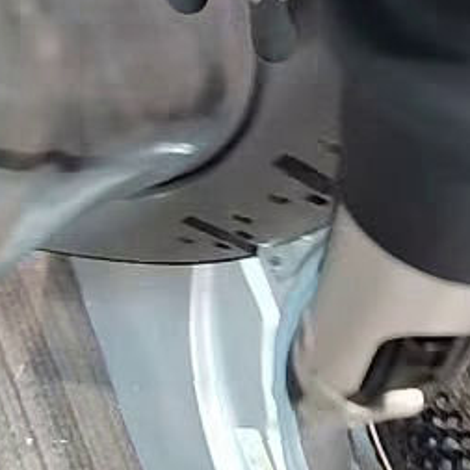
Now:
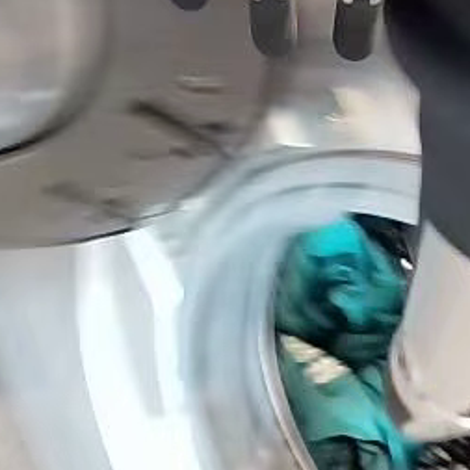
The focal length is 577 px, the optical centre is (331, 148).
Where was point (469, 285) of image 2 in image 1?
on the gripper
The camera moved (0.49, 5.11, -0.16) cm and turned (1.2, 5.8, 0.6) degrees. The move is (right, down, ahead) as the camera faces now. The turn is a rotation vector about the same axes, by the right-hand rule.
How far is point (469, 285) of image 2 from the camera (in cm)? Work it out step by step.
Match in image 1: it moves with the camera, so can't triangulate
Depth ≈ 10.2 cm
